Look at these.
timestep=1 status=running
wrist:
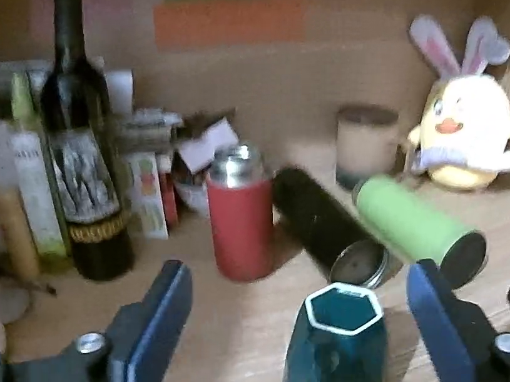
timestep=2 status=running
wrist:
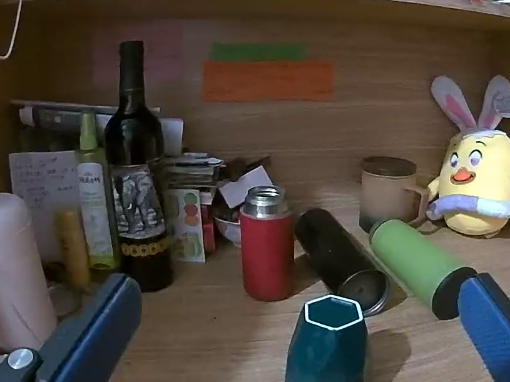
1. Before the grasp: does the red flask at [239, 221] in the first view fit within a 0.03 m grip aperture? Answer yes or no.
no
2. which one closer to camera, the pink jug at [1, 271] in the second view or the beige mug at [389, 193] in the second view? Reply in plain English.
the pink jug
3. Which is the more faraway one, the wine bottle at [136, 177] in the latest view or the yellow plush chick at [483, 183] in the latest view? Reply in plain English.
I'd go with the yellow plush chick.
